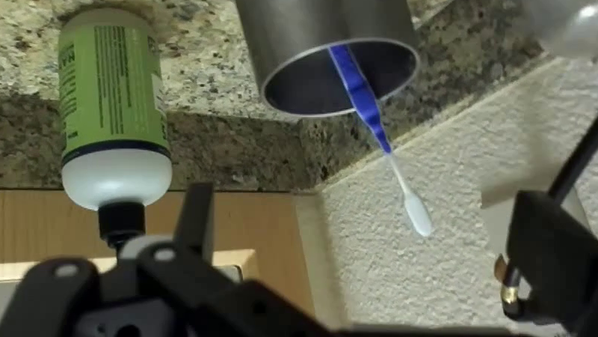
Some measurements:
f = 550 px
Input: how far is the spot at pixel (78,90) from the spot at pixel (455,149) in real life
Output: 289 mm.
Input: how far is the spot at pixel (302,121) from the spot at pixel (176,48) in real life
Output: 206 mm.
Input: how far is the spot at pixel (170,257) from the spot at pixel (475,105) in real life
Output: 367 mm.
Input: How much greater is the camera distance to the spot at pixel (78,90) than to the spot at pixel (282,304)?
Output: 233 mm.
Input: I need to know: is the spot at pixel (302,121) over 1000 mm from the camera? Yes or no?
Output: No.
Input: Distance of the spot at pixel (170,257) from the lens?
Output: 114 mm.
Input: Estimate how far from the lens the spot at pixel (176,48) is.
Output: 415 mm.
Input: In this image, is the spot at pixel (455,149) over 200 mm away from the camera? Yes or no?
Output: Yes.
